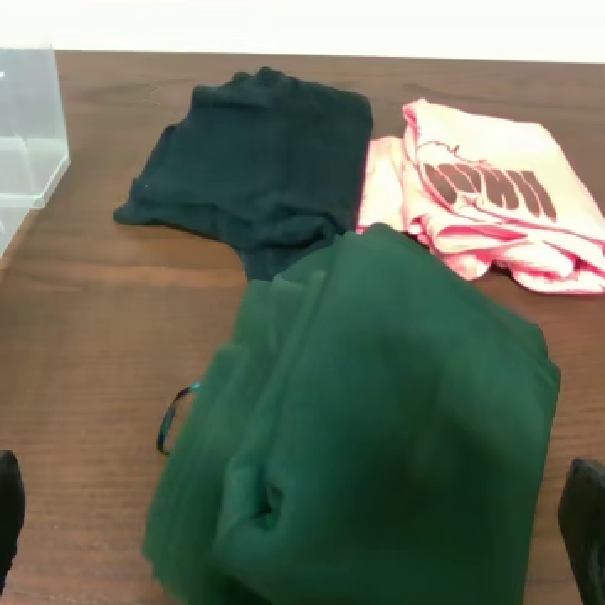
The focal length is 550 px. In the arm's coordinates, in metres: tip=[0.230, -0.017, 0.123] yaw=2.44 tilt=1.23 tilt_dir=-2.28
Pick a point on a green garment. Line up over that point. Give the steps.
Green garment: at (347, 494)
Where the gripper would land: below the image
Gap right in the image ≈ 0.018 m
Gap up in the image ≈ 0.036 m
Image right, in the arm's axes = (cos(yaw), sin(yaw)) = (cos(2.44), sin(2.44)) = (-0.764, 0.645)
Image up, in the arm's axes = (-sin(yaw), cos(yaw)) = (-0.645, -0.764)
Move = gap right × image right + gap up × image up = 0.018 × (-0.764, 0.645) + 0.036 × (-0.645, -0.764) = (-0.037, -0.016) m
New position = tip + move = (0.230, -0.017) + (-0.037, -0.016) = (0.193, -0.033) m
Distance to move = √((-0.037)² + (-0.016)²) = 0.040 m
Already lined up (within 0.02 m)? 0.040 ≥ 0.02, so no
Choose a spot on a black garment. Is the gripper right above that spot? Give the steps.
Black garment: at (249, 178)
Where the gripper would land: below the image
Gap right in the image ≈ -0.029 m
Gap up in the image ≈ 0.274 m
Image right, in the arm's axes = (cos(yaw), sin(yaw)) = (cos(2.44), sin(2.44)) = (-0.764, 0.645)
Image up, in the arm's axes = (-sin(yaw), cos(yaw)) = (-0.645, -0.764)
Move = gap right × image right + gap up × image up = -0.029 × (-0.764, 0.645) + 0.274 × (-0.645, -0.764) = (-0.155, -0.228) m
New position = tip + move = (0.230, -0.017) + (-0.155, -0.228) = (0.075, -0.245) m
Distance to move = √((-0.155)² + (-0.228)²) = 0.276 m
Lined up (within 0.02 m)? 0.276 ≥ 0.02, so no
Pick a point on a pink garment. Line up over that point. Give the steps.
Pink garment: at (473, 185)
Where the gripper would land: below the image
Gap right in the image ≈ 0.108 m
Gap up in the image ≈ 0.236 m
Image right, in the arm's axes = (cos(yaw), sin(yaw)) = (cos(2.44), sin(2.44)) = (-0.764, 0.645)
Image up, in the arm's axes = (-sin(yaw), cos(yaw)) = (-0.645, -0.764)
Move = gap right × image right + gap up × image up = 0.108 × (-0.764, 0.645) + 0.236 × (-0.645, -0.764) = (-0.235, -0.111) m
New position = tip + move = (0.230, -0.017) + (-0.235, -0.111) = (-0.005, -0.128) m
Distance to move = √((-0.235)² + (-0.111)²) = 0.260 m
Already lined up (within 0.02 m)? 0.260 ≥ 0.02, so no
